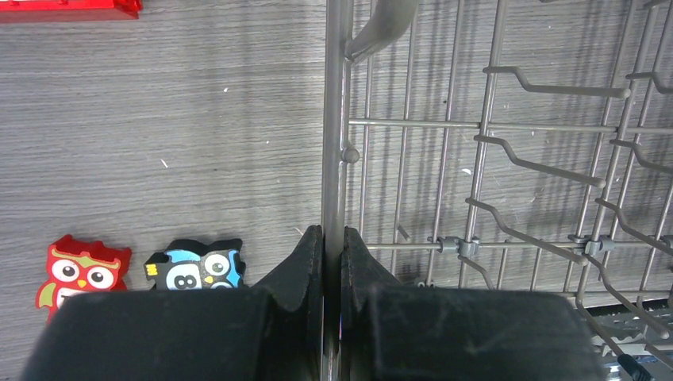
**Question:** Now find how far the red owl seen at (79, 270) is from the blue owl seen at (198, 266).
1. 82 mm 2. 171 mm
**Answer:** 1

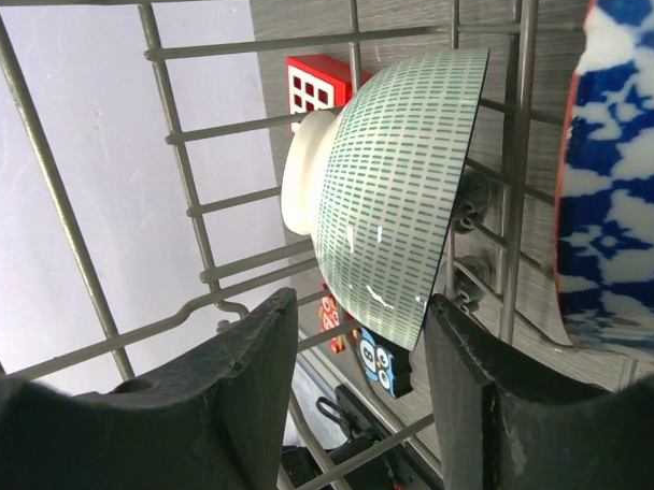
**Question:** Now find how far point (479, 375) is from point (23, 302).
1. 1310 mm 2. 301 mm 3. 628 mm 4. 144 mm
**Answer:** 3

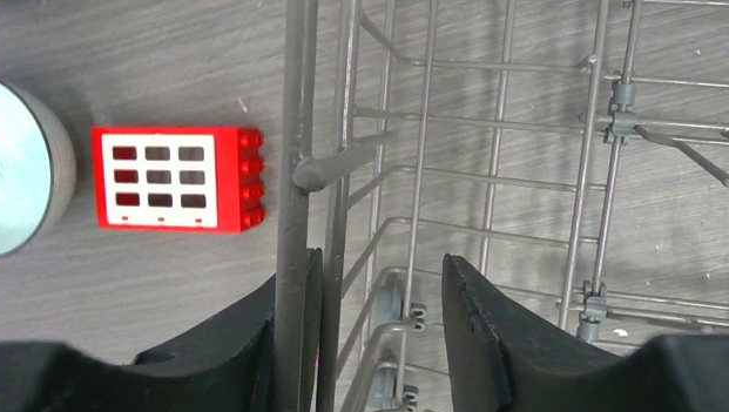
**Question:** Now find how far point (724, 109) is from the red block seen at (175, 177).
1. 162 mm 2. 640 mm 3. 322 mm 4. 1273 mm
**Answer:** 3

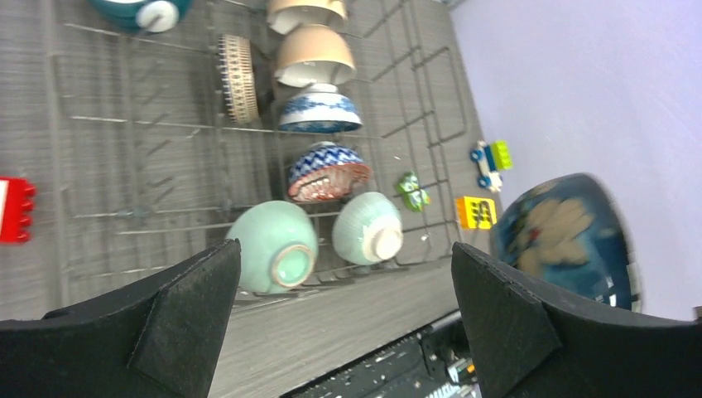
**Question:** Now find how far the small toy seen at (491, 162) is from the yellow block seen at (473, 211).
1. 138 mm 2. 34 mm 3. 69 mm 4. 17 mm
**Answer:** 1

